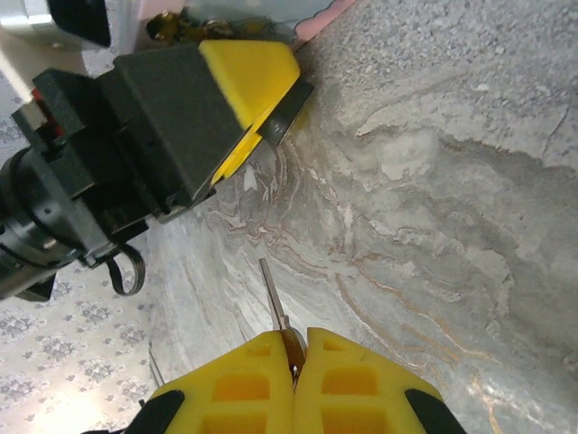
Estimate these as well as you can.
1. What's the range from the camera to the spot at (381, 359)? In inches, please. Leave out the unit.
2.9
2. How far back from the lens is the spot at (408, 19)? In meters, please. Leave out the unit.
0.114
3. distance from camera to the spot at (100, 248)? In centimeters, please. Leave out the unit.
12.9
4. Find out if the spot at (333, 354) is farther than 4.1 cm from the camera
Yes
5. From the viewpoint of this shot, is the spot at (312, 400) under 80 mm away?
Yes
